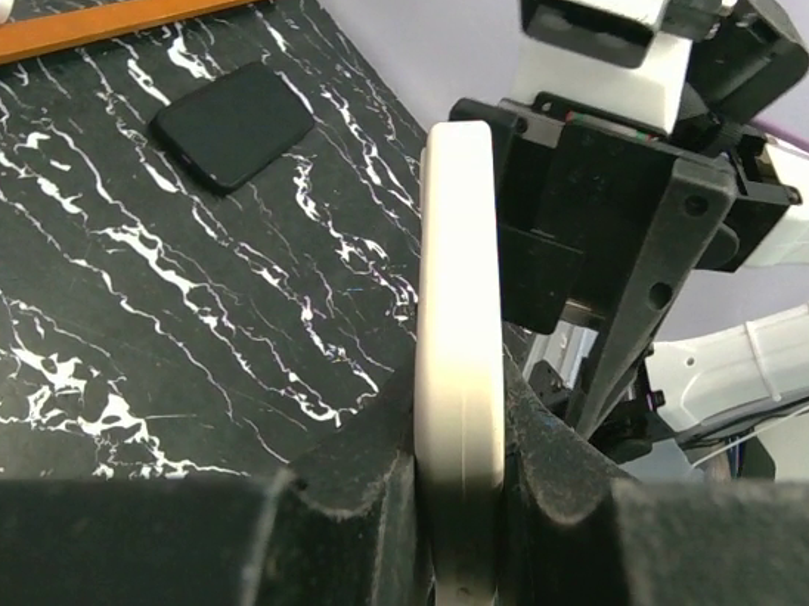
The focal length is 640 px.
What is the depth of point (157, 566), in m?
0.031
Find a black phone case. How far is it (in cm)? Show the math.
Location: (241, 120)
Edges: (204, 86), (265, 166)
Span in pixels = sqrt((265 - 204)**2 + (166 - 86)**2) = 101 px
Real span ~ 7.8 cm
Depth = focal length * real span / span in pixels = 640 * 7.8 / 101 = 49.4 cm
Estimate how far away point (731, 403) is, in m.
0.507
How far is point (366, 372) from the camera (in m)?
0.507
